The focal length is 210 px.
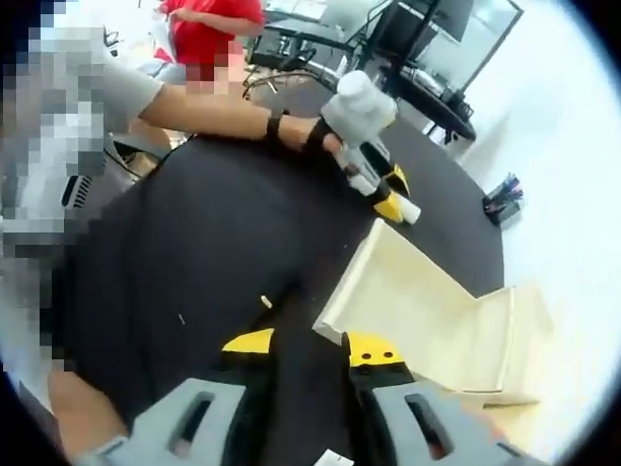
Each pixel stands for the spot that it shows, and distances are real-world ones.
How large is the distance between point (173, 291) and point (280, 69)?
175.1 centimetres

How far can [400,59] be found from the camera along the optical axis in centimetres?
69.3

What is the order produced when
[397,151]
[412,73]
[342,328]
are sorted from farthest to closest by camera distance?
1. [412,73]
2. [397,151]
3. [342,328]

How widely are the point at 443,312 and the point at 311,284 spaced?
209mm

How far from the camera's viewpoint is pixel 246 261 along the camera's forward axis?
0.218 meters

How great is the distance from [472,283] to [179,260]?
1.511 feet

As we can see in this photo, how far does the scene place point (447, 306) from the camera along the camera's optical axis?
10.06 inches

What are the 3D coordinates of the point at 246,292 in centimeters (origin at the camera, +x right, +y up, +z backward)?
(-6.5, -6.0, -20.4)

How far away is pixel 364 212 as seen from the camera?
11.71 inches

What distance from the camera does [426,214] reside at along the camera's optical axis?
0.344 m

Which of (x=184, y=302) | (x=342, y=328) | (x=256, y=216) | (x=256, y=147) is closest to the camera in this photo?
(x=184, y=302)

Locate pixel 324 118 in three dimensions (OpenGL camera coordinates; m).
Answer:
(0.017, 0.142, -0.239)

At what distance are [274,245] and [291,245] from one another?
0.020m

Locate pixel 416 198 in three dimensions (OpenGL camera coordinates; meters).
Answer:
(0.193, 0.063, -0.355)

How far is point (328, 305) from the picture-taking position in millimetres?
205

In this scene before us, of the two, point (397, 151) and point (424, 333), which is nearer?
point (424, 333)

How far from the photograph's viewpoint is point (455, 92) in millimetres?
831

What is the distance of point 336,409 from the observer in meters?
0.169

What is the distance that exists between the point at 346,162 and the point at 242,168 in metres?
0.137

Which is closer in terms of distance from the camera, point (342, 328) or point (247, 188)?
point (342, 328)

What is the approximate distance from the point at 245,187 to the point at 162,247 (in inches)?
4.90

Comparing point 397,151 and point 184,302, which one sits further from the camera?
point 397,151

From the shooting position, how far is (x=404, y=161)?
1.305 feet
